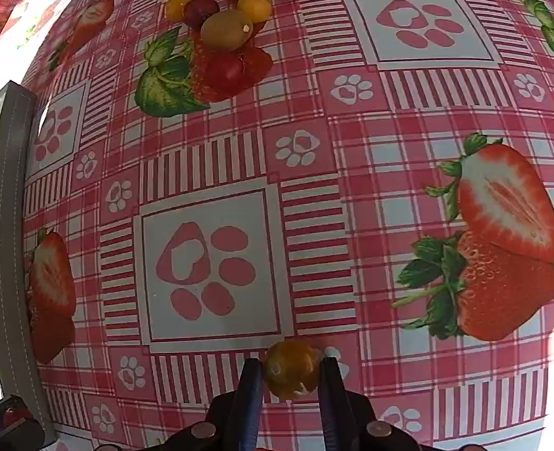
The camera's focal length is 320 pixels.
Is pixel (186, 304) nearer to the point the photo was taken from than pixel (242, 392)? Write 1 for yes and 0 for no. 0
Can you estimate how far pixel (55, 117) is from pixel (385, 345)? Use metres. Approximately 0.267 meters.
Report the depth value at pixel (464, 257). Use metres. Approximately 0.115 meters.
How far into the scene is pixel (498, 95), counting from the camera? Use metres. Approximately 0.124 meters.
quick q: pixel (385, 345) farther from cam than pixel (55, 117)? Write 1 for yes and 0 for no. 0
